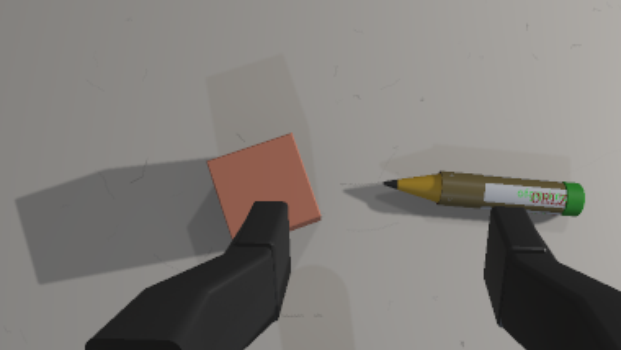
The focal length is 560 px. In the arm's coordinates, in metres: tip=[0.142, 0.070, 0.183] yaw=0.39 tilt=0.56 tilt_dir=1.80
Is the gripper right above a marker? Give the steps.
Marker: pixel (495, 192)
Going straight down, the gripper lands at: (356, 245)
Gap right in the picture ≈ 0.067 m
Gap up in the picture ≈ 0.027 m
Picture right, in the arm's axes = (cos(yaw), sin(yaw)) = (cos(0.39), sin(0.39)) = (0.925, 0.380)
Picture up, in the arm's axes = (-sin(yaw), cos(yaw)) = (-0.380, 0.925)
Move = gap right * picture right + gap up * picture up = 0.067 * (0.925, 0.380) + 0.027 * (-0.380, 0.925) = (0.052, 0.050) m
New position = tip + move = (0.142, 0.070) + (0.052, 0.050) = (0.194, 0.120) m
Length of the move = sqrt(0.052^2 + 0.050^2) = 0.072 m
Lined up (within 0.02 m)? 0.072 >= 0.02, so no
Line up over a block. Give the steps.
Block: pixel (263, 182)
Going straight down, the gripper lands at: (356, 245)
Gap right in the picture ≈ -0.045 m
Gap up in the picture ≈ 0.026 m
Picture right, in the arm's axes = (cos(yaw), sin(yaw)) = (cos(0.39), sin(0.39)) = (0.925, 0.380)
Picture up, in the arm's axes = (-sin(yaw), cos(yaw)) = (-0.380, 0.925)
Move = gap right * picture right + gap up * picture up = -0.045 * (0.925, 0.380) + 0.026 * (-0.380, 0.925) = (-0.052, 0.007) m
New position = tip + move = (0.142, 0.070) + (-0.052, 0.007) = (0.090, 0.077) m
Length of the move = sqrt((-0.052)^2 + 0.007^2) = 0.052 m
Already lined up (within 0.02 m)? 0.052 >= 0.02, so no
